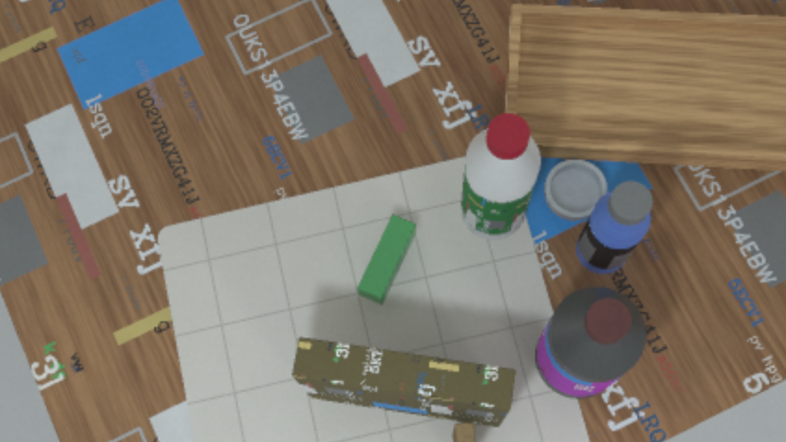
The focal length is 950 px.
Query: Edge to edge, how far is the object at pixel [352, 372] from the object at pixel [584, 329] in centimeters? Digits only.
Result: 3
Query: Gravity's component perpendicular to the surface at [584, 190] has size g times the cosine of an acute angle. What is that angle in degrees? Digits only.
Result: 0
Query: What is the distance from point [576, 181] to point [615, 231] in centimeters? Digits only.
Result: 12
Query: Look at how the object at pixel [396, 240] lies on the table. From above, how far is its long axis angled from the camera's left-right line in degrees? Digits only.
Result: 66
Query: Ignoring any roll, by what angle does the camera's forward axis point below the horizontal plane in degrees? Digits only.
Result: 71
